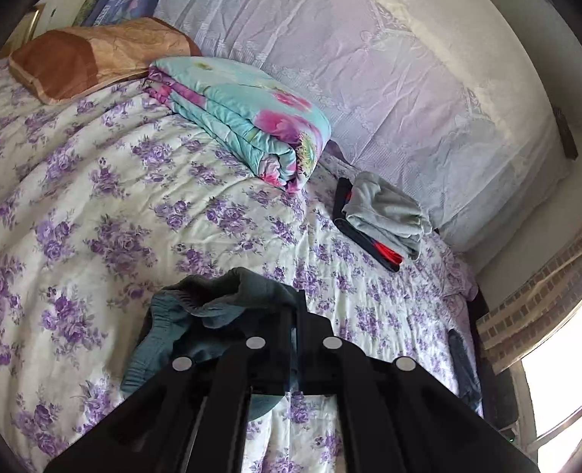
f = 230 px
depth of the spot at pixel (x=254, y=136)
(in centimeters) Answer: 41.9 cm.
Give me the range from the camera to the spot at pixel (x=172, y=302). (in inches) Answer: 6.3 in.
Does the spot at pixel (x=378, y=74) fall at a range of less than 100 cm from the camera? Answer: Yes.
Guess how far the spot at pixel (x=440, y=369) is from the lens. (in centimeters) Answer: 47.1 cm.
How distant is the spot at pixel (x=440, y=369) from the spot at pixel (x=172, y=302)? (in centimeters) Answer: 67.2 cm.
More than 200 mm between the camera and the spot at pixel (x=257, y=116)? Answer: Yes.
